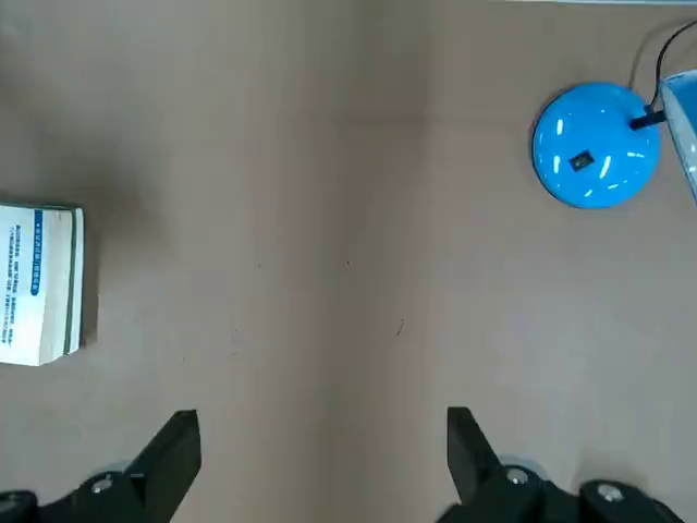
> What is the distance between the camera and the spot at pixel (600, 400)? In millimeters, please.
roughly 499 millimeters
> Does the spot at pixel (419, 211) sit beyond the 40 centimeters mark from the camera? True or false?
true
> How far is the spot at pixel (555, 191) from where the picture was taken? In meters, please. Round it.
roughly 0.47 meters
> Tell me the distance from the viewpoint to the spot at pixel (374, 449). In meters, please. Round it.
roughly 0.50 meters
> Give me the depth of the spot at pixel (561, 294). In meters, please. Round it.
roughly 0.49 meters
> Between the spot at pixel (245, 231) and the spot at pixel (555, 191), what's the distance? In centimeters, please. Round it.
roughly 36 centimeters
